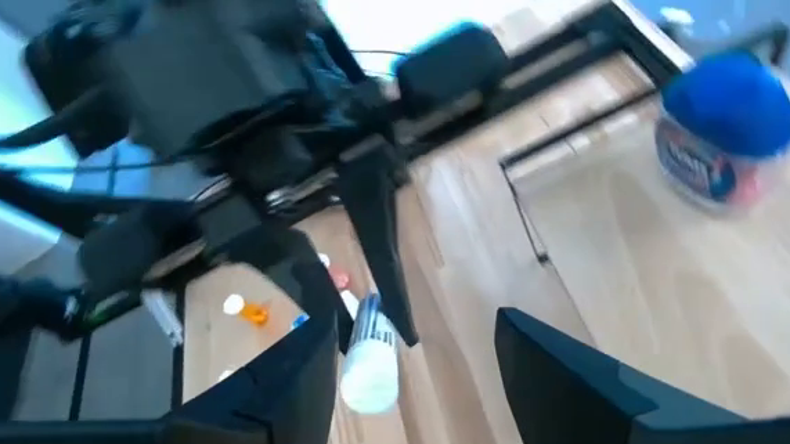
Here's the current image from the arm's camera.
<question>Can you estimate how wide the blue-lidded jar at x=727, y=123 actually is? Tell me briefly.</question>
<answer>It measures about 8 centimeters.</answer>
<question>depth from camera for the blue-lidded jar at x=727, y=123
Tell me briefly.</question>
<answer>Maybe 23 centimeters.</answer>
